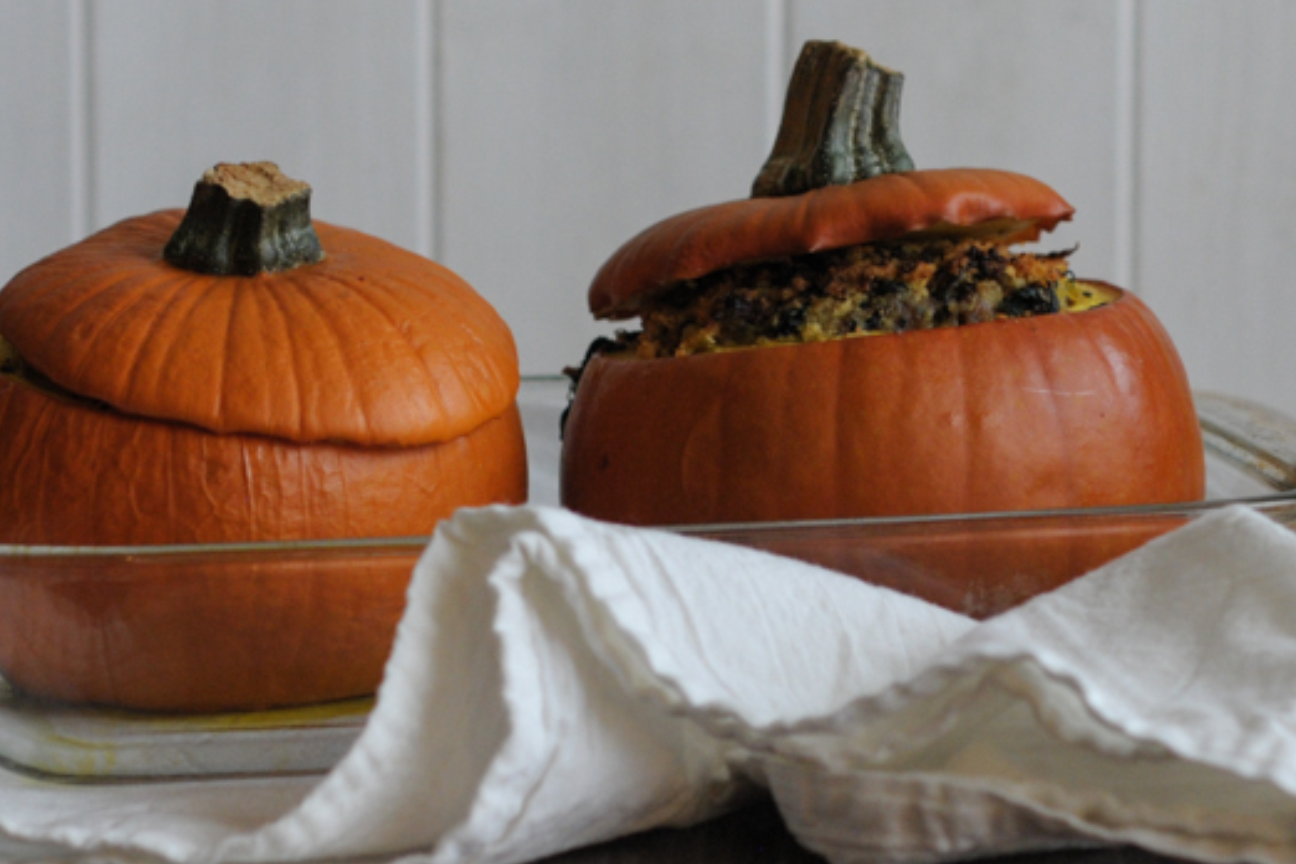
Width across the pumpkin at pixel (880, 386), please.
154 mm
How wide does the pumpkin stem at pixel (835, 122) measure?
38 mm
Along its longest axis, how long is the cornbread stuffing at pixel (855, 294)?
122 mm
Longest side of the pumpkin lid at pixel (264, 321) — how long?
125 mm
